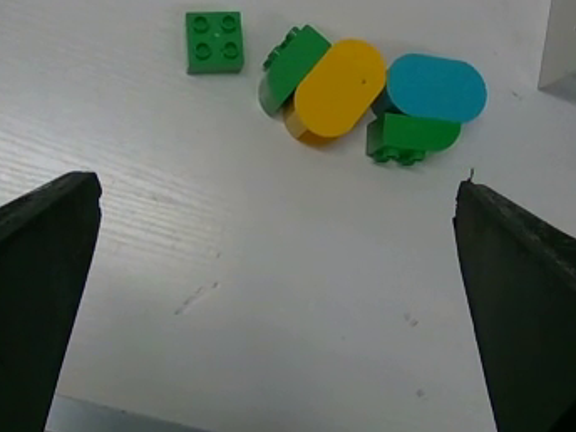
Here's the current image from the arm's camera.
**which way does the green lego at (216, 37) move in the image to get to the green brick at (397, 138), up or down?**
down

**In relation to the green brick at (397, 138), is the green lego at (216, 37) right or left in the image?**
left

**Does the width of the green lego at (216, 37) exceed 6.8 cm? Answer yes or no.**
No

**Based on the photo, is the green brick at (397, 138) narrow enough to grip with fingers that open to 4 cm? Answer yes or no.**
Yes

